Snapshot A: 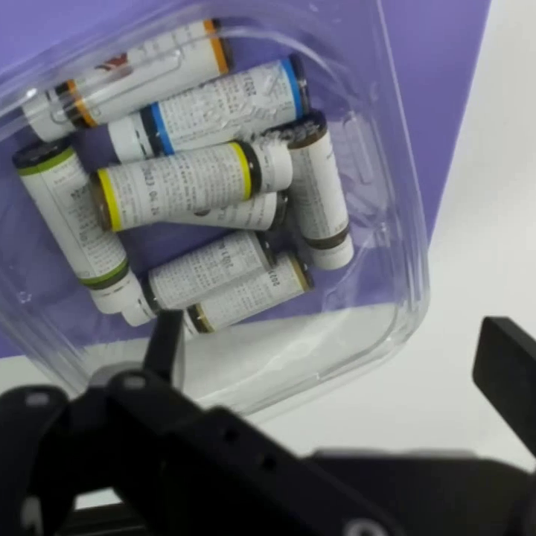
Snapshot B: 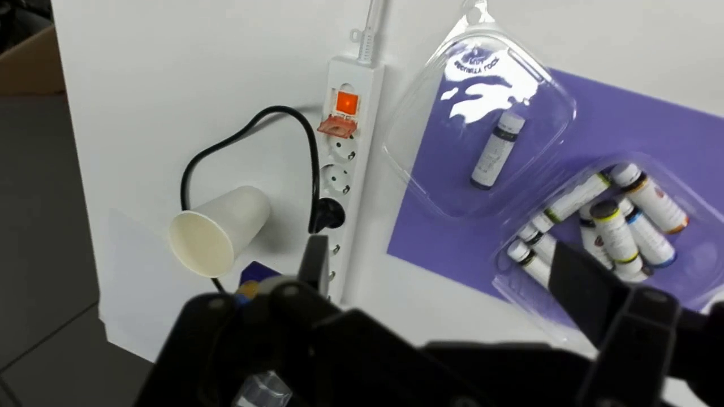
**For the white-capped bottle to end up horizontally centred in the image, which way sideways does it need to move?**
left

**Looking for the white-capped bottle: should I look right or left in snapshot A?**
left

